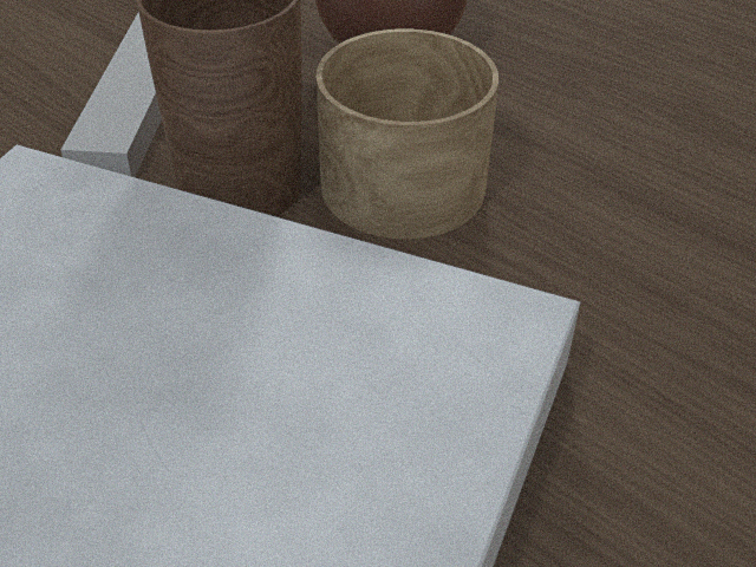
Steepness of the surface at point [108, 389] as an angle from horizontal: 0 deg
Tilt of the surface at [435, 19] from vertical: 1 deg
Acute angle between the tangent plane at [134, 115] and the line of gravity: 90 deg
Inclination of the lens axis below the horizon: 43 deg
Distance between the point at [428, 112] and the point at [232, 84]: 10.2 centimetres
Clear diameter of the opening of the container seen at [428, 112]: 6.1 centimetres
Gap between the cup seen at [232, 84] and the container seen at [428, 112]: 0.5 centimetres
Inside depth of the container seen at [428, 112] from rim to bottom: 4.4 centimetres
